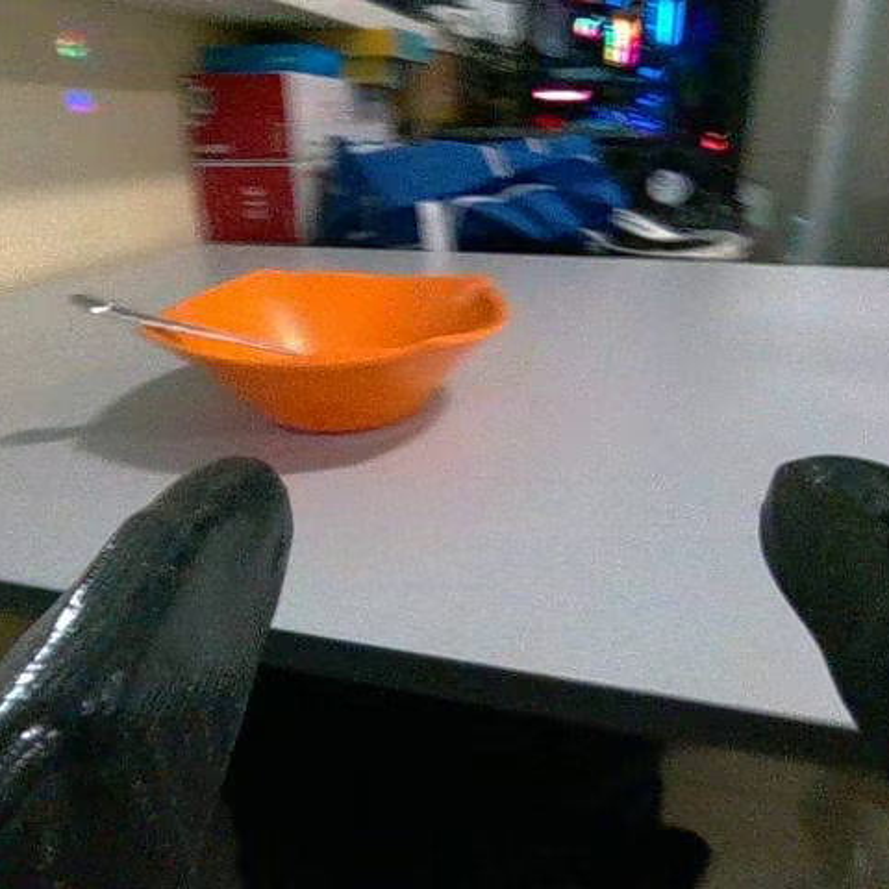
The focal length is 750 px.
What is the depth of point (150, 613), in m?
0.06
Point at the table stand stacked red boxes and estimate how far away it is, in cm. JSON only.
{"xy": [263, 175], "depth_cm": 95.5}
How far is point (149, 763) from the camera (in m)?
0.06
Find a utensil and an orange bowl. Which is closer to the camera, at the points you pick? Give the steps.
Utensil: at (158, 323), depth ≈ 37.0 cm
Orange bowl: at (343, 341), depth ≈ 45.8 cm
Depths: 37.0 < 45.8
Closer: utensil
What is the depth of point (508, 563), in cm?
27.4
